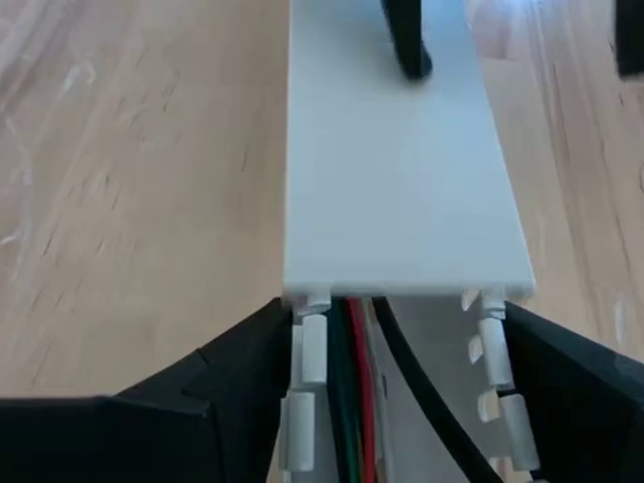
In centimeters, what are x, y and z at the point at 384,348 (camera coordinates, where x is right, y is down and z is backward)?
(1.8, 3.1, -12.5)

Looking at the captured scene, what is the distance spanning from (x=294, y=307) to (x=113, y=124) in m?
0.110

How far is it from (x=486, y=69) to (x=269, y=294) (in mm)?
136

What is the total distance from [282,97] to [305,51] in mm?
50

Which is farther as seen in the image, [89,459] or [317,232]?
[317,232]

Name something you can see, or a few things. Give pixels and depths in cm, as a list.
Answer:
- flat white lid (395, 161): 10.2 cm

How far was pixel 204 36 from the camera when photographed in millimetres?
183

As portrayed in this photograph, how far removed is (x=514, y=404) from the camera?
7.6 centimetres

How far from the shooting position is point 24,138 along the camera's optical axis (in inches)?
6.02

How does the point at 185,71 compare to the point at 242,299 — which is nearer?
the point at 242,299

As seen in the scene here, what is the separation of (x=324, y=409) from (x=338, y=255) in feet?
0.157

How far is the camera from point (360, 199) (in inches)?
3.83

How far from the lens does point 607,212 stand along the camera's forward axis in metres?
0.155

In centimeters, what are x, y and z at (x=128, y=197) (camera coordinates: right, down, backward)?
(-6.3, -1.4, -14.4)

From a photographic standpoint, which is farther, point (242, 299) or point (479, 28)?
point (479, 28)

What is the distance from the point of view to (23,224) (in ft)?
0.452

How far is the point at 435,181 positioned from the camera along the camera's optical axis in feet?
0.327

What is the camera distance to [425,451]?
0.373 feet
